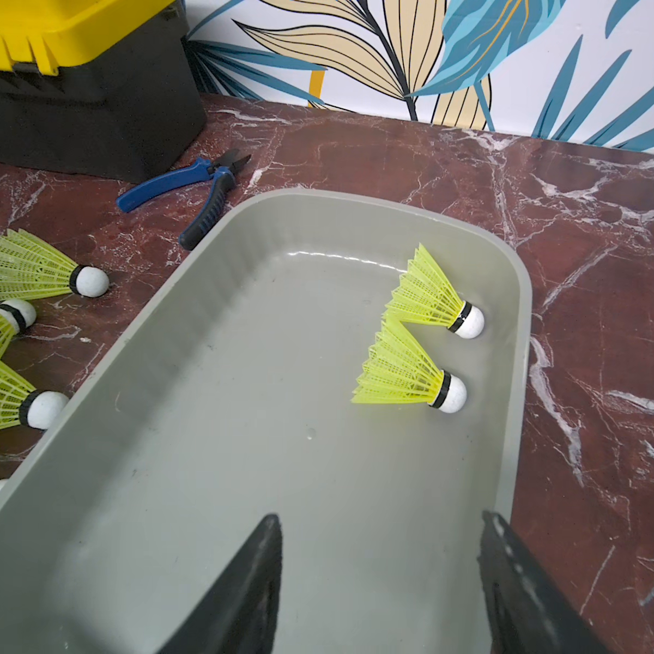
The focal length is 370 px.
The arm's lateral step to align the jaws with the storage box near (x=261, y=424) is 0.090 metres left.
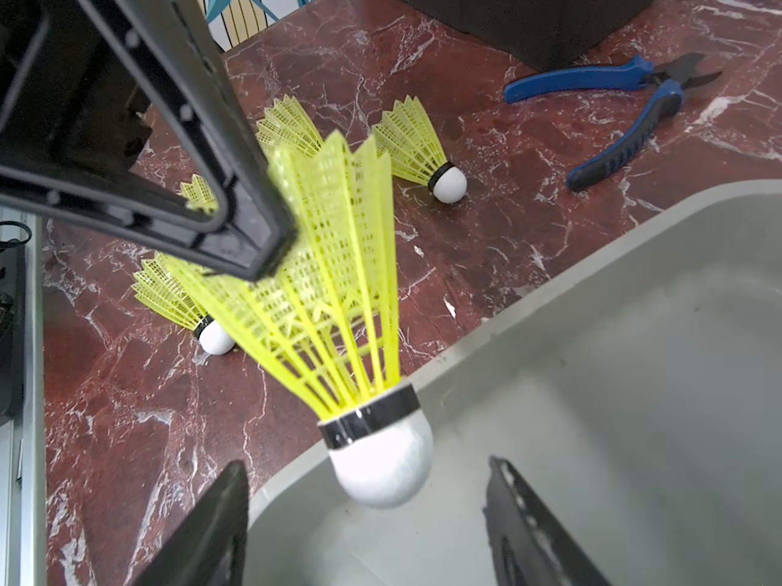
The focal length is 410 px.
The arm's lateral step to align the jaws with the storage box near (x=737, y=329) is 0.201 metres right.
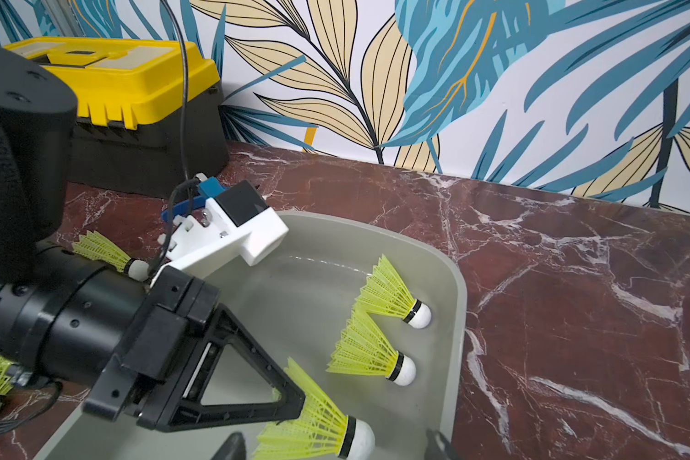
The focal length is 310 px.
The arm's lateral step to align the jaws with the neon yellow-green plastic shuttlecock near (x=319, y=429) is 0.011 metres left.
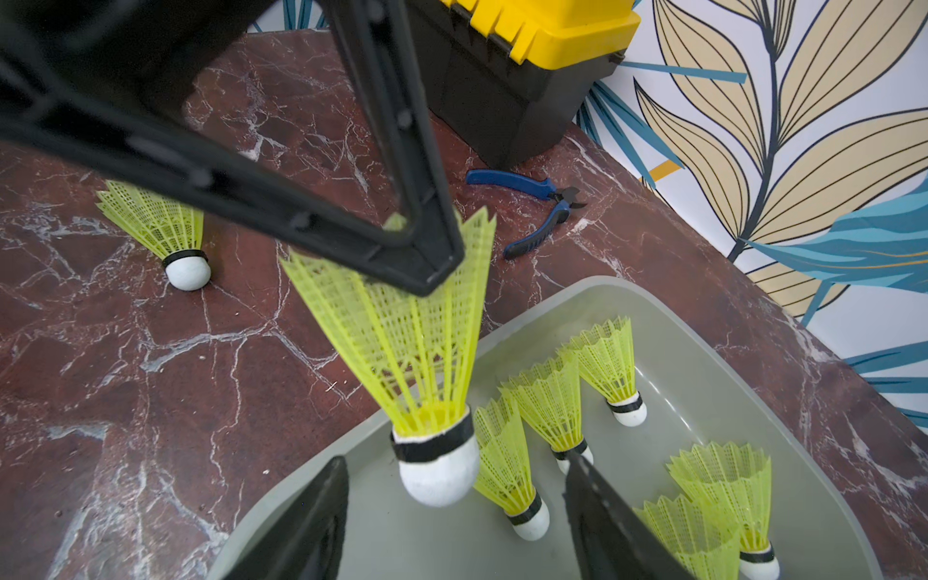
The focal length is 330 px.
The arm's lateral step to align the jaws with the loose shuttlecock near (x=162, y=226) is 0.217 metres left.
